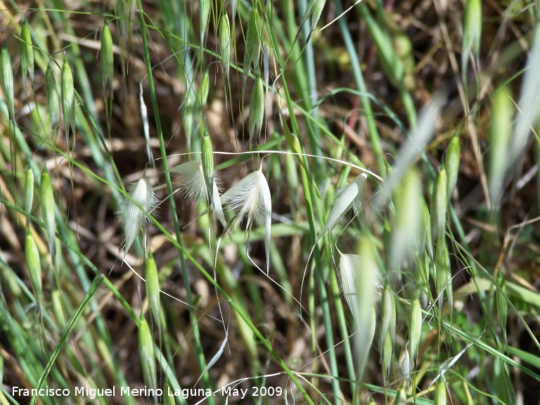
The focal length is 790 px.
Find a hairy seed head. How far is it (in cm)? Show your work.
Pixel: (136, 210)
Edge pixels: (124, 256), (145, 178)
Size in pixels = √((145 - 124)² + (256 - 178)²) = 81 px
Actual size ≈ 2.2 cm
Depth = focal length × actual size / size in pixels = 790 × 2.2 / 81 = 21.5 cm
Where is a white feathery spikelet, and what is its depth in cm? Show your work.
Pixel: (252, 204)
Edge pixels: (244, 178), (266, 272)
Size in pixels = √((266 - 244)² + (272 - 178)²) = 97 px
Actual size ≈ 2.6 cm
Depth = focal length × actual size / size in pixels = 790 × 2.6 / 97 = 21.2 cm
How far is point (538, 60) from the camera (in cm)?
16.6
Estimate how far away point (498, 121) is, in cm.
19.0
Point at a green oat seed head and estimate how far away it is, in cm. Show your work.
Pixel: (48, 209)
Edge pixels: (43, 166), (53, 261)
Size in pixels = √((53 - 43)² + (261 - 166)²) = 96 px
Actual size ≈ 2.5 cm
Depth = focal length × actual size / size in pixels = 790 × 2.5 / 96 = 20.6 cm
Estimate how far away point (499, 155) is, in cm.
18.1
